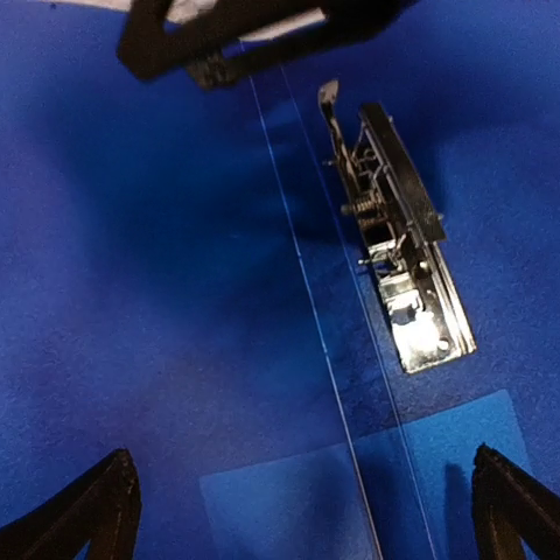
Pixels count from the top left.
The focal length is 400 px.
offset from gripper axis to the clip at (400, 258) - right 3.7 cm, then up 2.8 cm
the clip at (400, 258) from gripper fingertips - 9.2 cm
